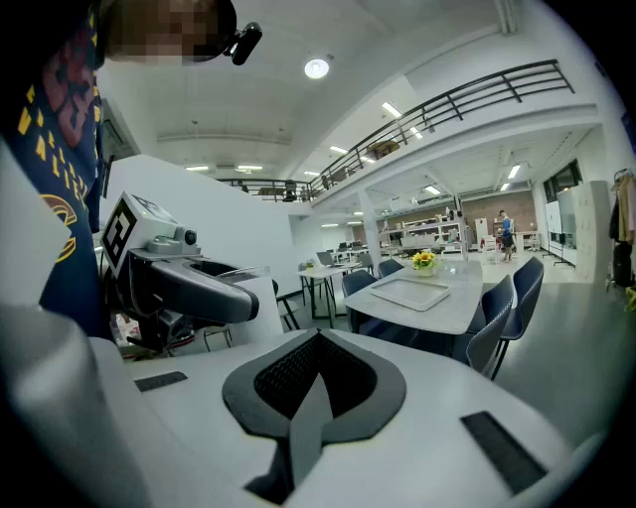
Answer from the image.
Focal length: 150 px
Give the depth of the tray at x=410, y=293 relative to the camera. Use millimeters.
715 mm

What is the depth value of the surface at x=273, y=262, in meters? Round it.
2.94 m

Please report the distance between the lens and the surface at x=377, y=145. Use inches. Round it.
124 in

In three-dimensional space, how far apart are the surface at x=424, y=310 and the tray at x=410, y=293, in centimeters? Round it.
22 cm

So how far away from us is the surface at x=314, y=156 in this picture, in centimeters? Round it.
552 cm

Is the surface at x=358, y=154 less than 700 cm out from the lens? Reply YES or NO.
YES

